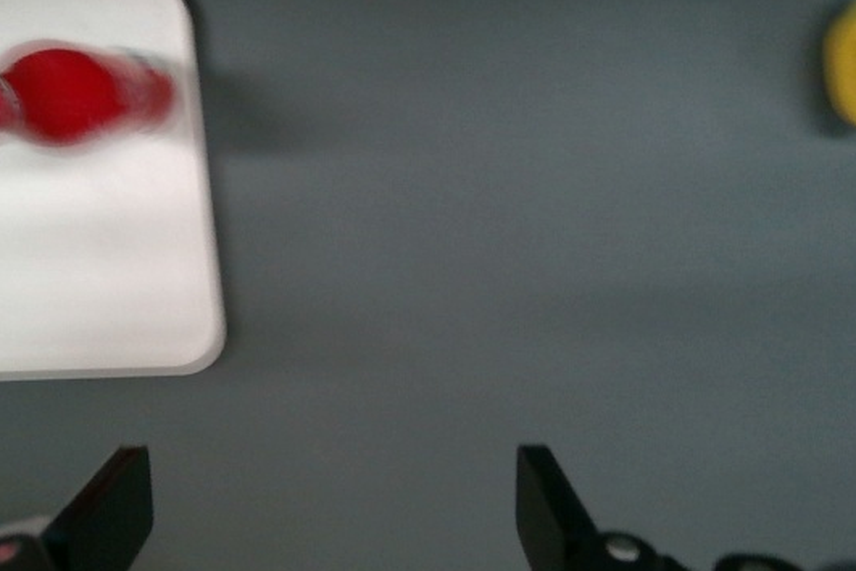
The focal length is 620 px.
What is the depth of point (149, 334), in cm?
43.1
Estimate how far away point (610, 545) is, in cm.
9.6
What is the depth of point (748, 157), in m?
0.408
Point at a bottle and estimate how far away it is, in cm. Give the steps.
Pixel: (58, 94)
Edge pixels: (41, 49), (41, 141)
Size in pixels = 141 - 49 = 92 px
Real size ≈ 4.1 cm
Distance from the camera = focal length * real size / size in pixels = 620 * 4.1 / 92 = 27.6 cm
